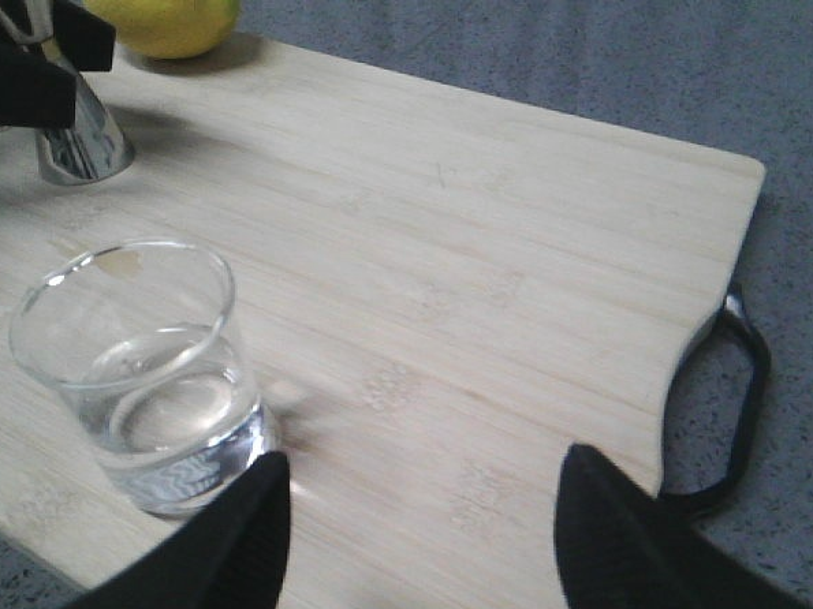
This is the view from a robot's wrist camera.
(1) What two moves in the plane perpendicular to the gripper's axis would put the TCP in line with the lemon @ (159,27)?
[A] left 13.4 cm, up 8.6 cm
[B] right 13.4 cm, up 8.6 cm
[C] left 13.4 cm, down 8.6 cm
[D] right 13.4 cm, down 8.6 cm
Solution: [A] left 13.4 cm, up 8.6 cm
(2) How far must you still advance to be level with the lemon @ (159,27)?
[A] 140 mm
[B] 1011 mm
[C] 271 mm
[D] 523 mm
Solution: [C] 271 mm
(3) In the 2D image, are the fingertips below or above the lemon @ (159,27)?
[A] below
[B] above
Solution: [A] below
